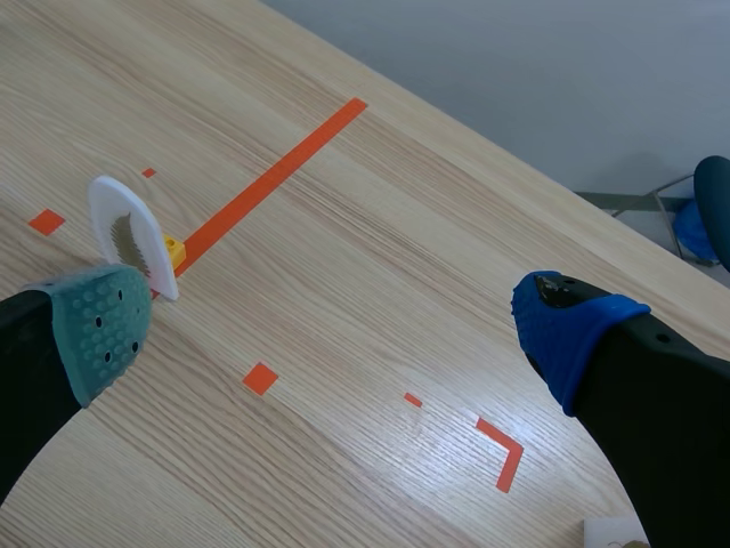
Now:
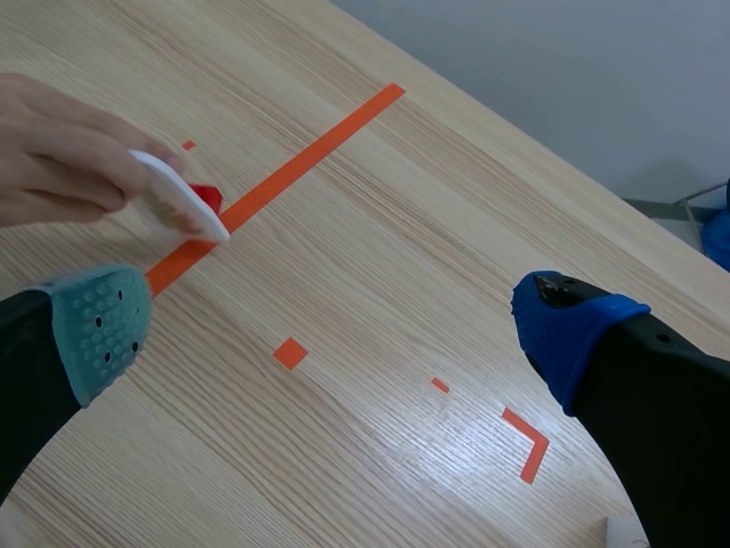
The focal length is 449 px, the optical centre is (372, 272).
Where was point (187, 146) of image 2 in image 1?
[148, 174]
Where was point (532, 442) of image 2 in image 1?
[506, 450]
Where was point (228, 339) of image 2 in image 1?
[196, 369]
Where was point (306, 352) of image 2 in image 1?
[276, 376]
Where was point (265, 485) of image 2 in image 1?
[239, 515]
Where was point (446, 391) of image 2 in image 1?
[419, 405]
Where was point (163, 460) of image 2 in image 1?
[133, 498]
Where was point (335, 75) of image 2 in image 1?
[297, 93]
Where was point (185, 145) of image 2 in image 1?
[145, 173]
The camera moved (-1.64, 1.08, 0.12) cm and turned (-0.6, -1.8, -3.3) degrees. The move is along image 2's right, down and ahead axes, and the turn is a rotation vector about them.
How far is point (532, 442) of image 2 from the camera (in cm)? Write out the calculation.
Match in image 1: (506, 450)
Lens distortion: small
Without the rotation = (506, 450) rotated by (0.6, 1.8, 3.3) degrees = (510, 454)
Disparity in x = 510 - 532 = -22 px
Pixels from centre = 510 - 372 = 138 px
Depth = (focal length * move right - pixels from centre * move ahead) / disparity = (449 * (-1.64) - 138 * 0.12) / (-22) = (-736.36 - 16.56) / (-22) = -752.92 / (-22) = 34.2 cm
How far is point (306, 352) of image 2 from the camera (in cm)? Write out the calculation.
Match in image 1: (276, 376)
Lens distortion: small
Without the rotation = (276, 376) rotated by (0.6, 1.8, 3.3) degrees = (285, 365)
Disparity in x = 285 - 306 = -21 px
Pixels from centre = 285 - 372 = -87 px
Depth = (focal length * move right - pixels from centre * move ahead) / disparity = (449 * (-1.64) - (-87) * 0.12) / (-21) = (-736.36 - (-10.44)) / (-21) = -725.92 / (-21) = 34.6 cm
